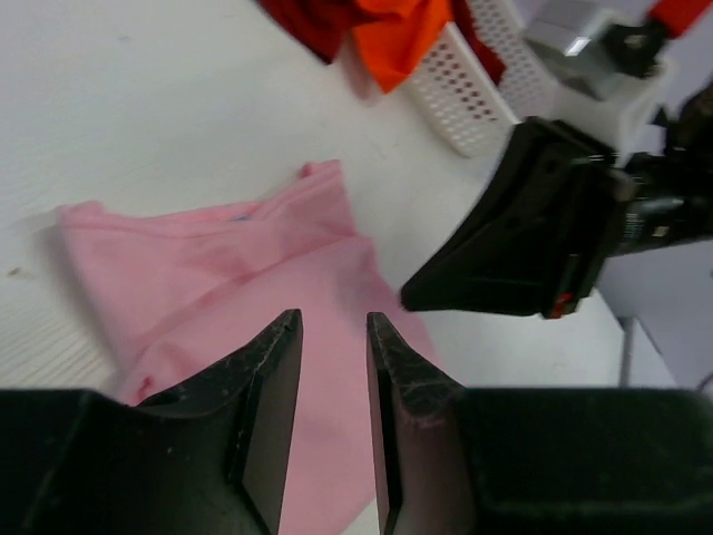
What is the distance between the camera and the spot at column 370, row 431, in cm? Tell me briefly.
Roughly 31.4 cm.

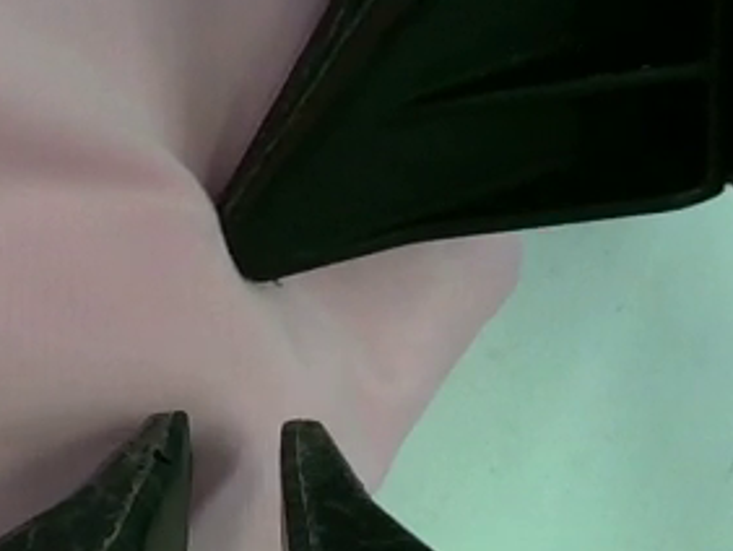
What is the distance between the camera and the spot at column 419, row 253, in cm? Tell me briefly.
Roughly 22.7 cm.

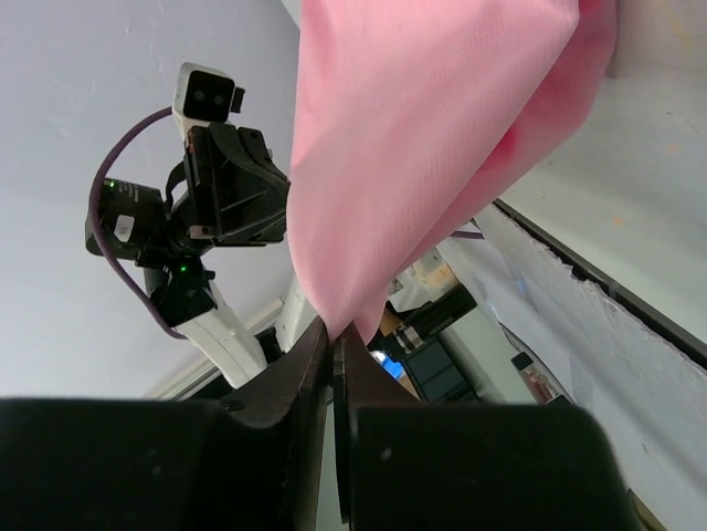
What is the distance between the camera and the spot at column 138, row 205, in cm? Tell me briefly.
Roughly 38.3 cm.

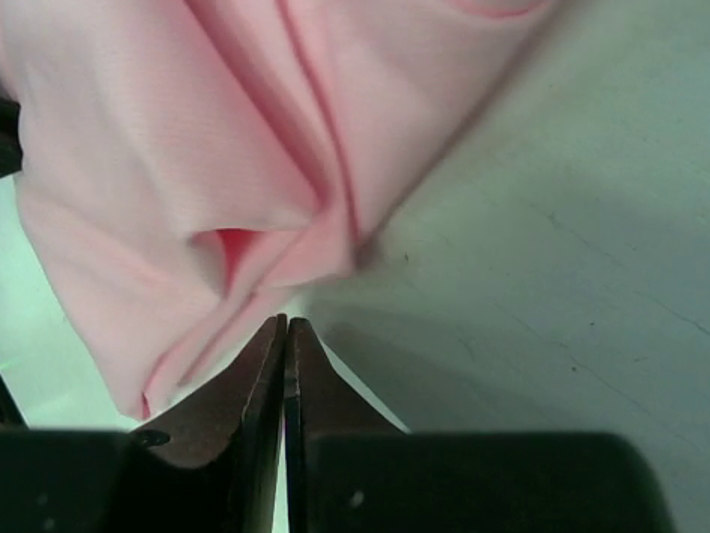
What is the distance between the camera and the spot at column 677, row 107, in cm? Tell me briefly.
Roughly 8.1 cm.

